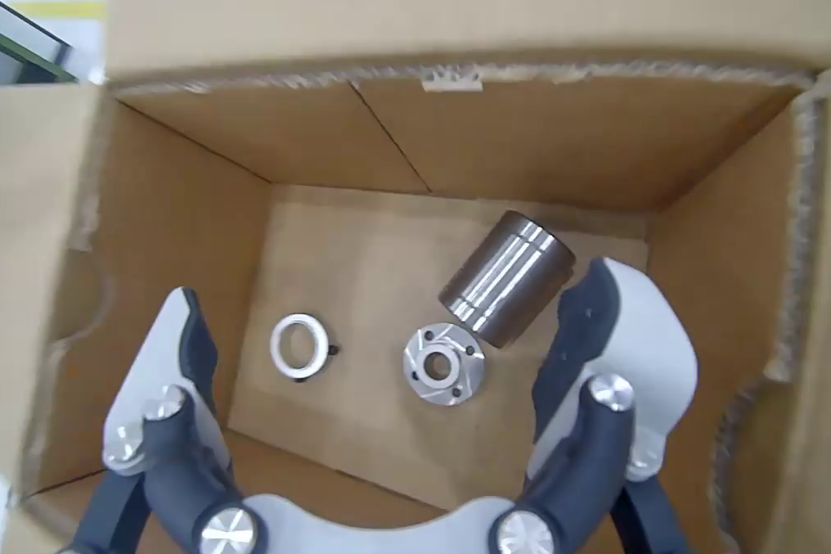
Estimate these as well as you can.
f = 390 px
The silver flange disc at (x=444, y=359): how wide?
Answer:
approximately 5.6cm
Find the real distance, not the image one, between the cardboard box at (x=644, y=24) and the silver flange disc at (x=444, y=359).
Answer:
approximately 21.6cm
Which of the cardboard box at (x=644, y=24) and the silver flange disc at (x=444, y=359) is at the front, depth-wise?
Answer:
the cardboard box
